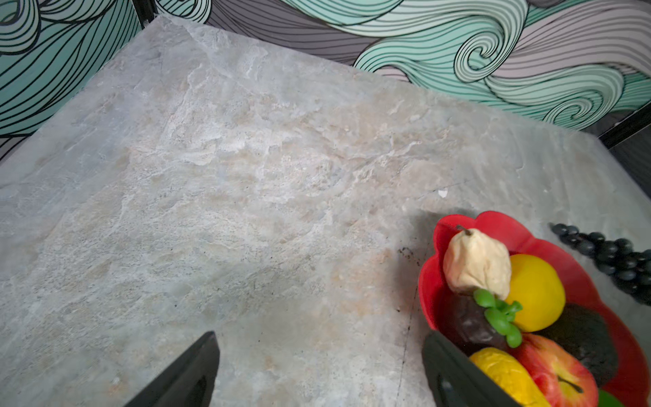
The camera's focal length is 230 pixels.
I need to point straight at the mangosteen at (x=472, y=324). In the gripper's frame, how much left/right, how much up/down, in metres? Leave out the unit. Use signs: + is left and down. (-0.144, 0.098)
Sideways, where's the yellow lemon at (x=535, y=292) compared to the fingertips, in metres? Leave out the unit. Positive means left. -0.233
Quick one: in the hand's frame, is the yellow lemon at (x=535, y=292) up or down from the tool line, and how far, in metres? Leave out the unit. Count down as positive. 0.097
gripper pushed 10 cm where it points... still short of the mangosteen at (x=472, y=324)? No
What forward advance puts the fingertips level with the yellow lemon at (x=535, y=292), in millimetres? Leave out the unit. 117
